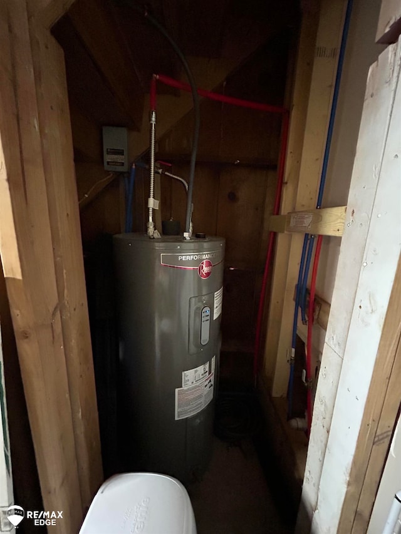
Input: Ranking the gray water heater tank and the electrical box cover by distance from the camera, which comes out farther?
Output: The electrical box cover.
Input: Who's closer to the camera, the wooden crossbeam shelf or point x=25, y=34?
Output: Point x=25, y=34.
Input: Could you estimate how far point x=190, y=404 is from the camera, in m?
Output: 1.35 m.
Input: what is distance of point x=265, y=151 to the camera
Use m.
Output: 1.78 m.
